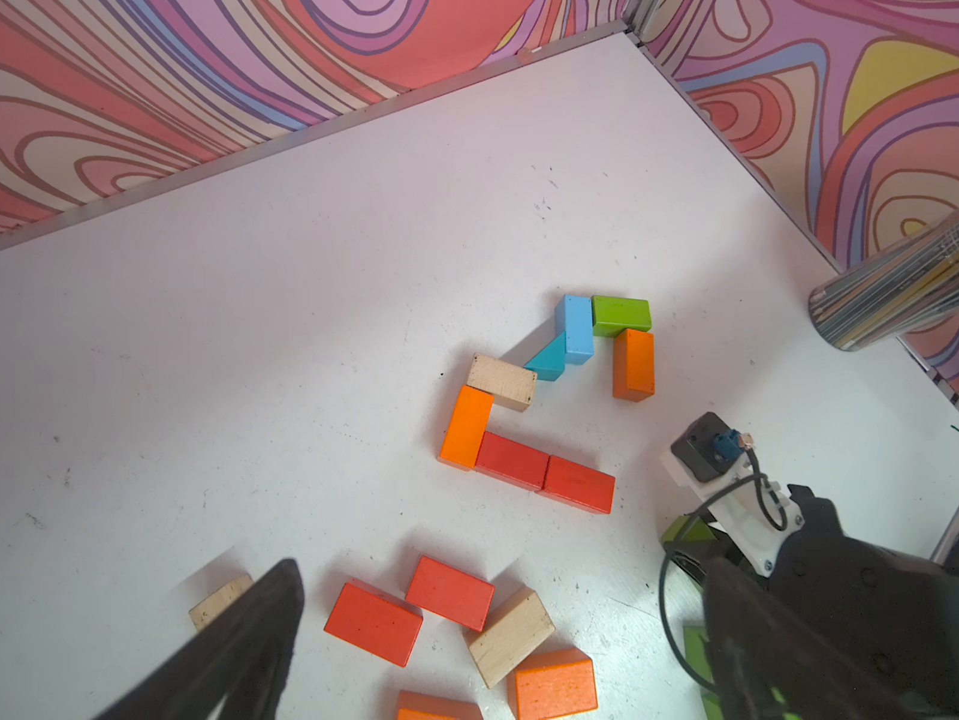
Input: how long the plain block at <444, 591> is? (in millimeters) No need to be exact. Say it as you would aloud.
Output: fifty-nine millimetres
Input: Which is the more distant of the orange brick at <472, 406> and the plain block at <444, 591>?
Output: the orange brick
